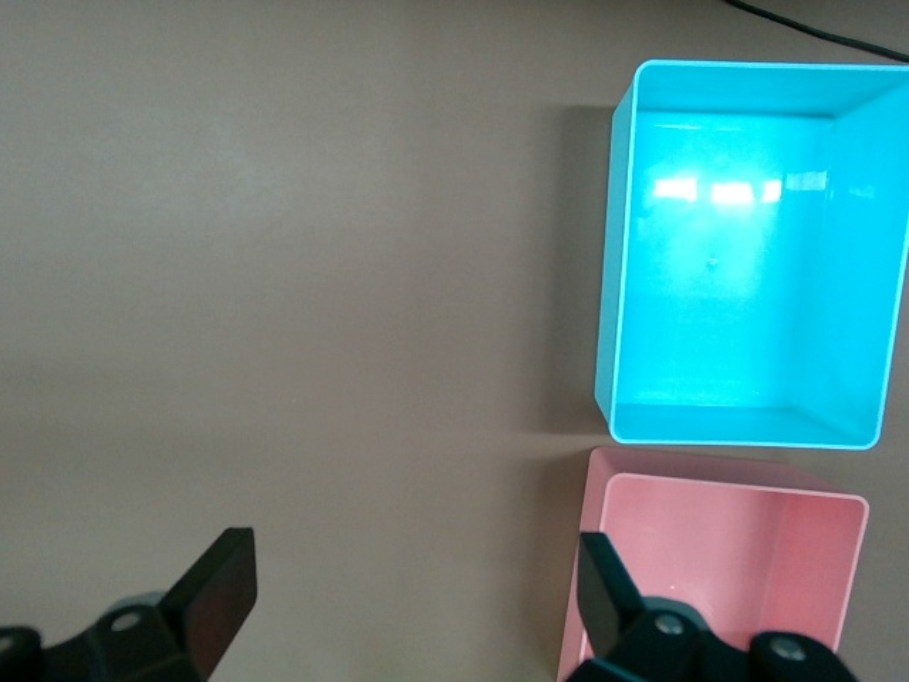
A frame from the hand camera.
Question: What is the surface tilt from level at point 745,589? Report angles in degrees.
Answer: 1

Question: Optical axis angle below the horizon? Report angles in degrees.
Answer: 82

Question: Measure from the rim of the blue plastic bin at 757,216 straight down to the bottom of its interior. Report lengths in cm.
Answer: 10

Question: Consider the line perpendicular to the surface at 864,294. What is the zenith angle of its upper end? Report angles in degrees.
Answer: 90

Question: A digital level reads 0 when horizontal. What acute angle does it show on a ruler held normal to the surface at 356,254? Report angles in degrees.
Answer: 90

